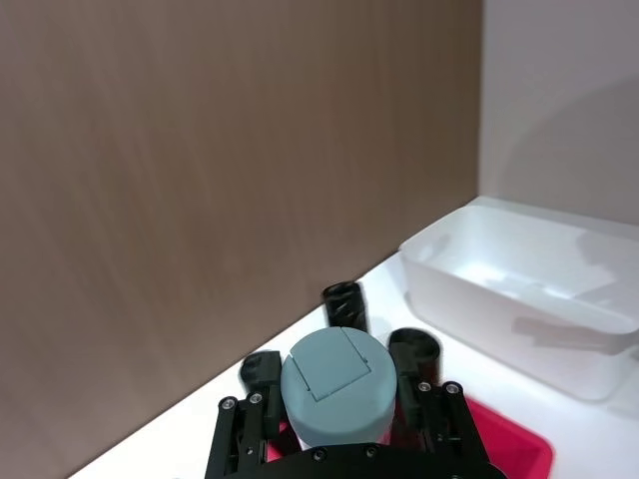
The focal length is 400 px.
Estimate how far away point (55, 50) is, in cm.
35.6
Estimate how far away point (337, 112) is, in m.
0.595
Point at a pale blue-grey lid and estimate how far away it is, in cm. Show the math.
Position in the image: (337, 373)
Endpoints: (282, 390), (395, 381)
Apparent size = sqrt((395 - 282)^2 + (390 - 381)^2) = 113 px
Actual size ≈ 4.9 cm
Depth = focal length * actual size / apparent size = 400 * 4.9 / 113 = 17.3 cm
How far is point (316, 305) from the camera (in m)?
0.678
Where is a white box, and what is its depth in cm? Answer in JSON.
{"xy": [533, 284], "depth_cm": 62.6}
